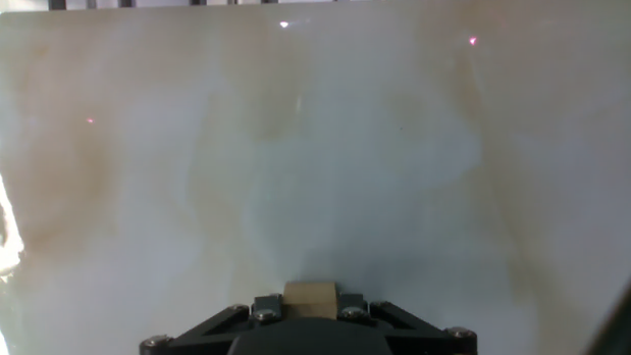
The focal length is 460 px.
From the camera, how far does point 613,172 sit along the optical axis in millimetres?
266

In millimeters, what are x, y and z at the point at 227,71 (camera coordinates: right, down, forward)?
(-50, -60, 263)

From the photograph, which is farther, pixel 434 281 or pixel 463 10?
pixel 434 281

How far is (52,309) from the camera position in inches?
11.32

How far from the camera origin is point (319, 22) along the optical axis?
25.8 centimetres

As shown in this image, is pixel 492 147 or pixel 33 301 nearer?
pixel 492 147

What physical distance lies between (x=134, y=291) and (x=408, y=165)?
18.3 centimetres

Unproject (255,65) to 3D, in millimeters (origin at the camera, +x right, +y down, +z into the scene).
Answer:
(-34, -64, 262)

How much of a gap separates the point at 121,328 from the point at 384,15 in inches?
9.65

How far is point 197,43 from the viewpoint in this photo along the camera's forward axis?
26.1 centimetres

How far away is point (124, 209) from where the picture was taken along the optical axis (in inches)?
10.89

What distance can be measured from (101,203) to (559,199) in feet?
0.885

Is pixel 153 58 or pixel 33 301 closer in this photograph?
pixel 153 58

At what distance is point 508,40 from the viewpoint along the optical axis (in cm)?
25.7

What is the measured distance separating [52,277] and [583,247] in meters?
0.320

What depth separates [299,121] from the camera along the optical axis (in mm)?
266

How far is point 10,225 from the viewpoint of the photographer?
28.0 cm

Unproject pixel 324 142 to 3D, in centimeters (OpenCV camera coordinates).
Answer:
(0.5, -2.1, 26.8)

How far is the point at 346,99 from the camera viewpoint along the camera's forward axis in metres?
0.264

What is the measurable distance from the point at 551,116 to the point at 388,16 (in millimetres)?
109

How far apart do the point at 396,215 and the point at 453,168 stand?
0.043 m
